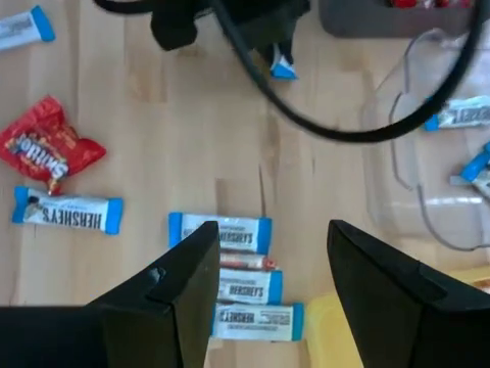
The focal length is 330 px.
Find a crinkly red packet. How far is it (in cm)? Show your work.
Pixel: (41, 146)
Edges: (18, 119), (72, 174)
Size in the image = √((72 - 18)² + (174 - 119)²) = 77 px
Actual size ≈ 7.4 cm
Distance from the camera = focal length × actual size / size in the image = 330 × 7.4 / 77 = 31.7 cm
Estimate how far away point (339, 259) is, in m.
0.100
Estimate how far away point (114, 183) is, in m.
0.315
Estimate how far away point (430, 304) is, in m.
0.060
